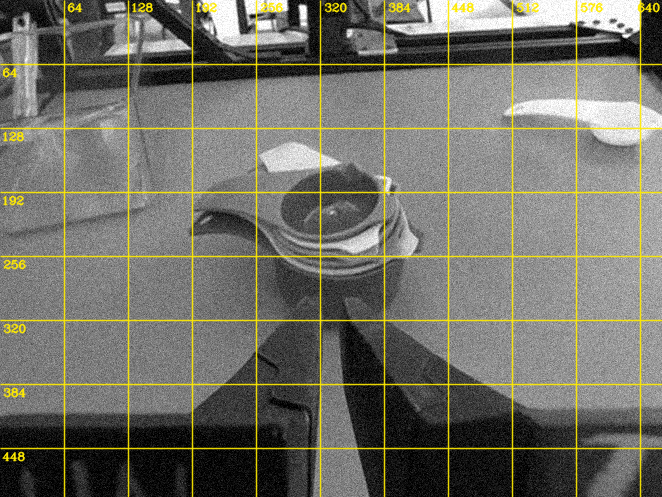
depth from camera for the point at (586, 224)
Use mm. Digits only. 349
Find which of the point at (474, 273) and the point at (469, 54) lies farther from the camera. point at (469, 54)
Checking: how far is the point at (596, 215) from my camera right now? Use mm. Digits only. 355
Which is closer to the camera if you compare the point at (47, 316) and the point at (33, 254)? point at (47, 316)
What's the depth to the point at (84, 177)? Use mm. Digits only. 343
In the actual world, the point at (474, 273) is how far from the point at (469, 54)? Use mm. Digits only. 378
